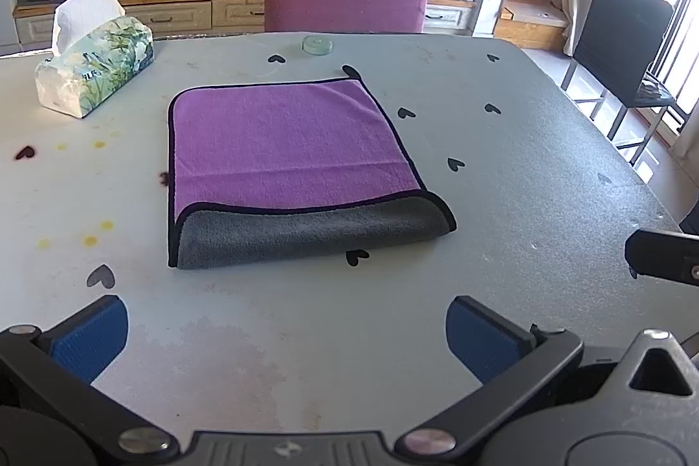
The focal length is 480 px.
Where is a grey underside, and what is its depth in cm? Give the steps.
Location: (214, 239)
Edges: (179, 241), (442, 212)
Size in the image = √((442 - 179)² + (241 - 212)²) = 265 px
True size ≈ 27.6 cm
Distance = focal length · true size / size in the image = 480 · 27.6 / 265 = 50.0 cm
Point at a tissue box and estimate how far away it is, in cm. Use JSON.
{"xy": [74, 81], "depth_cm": 57.2}
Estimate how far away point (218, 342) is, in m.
0.403
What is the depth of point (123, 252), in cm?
46.3
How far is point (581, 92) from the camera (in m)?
2.198
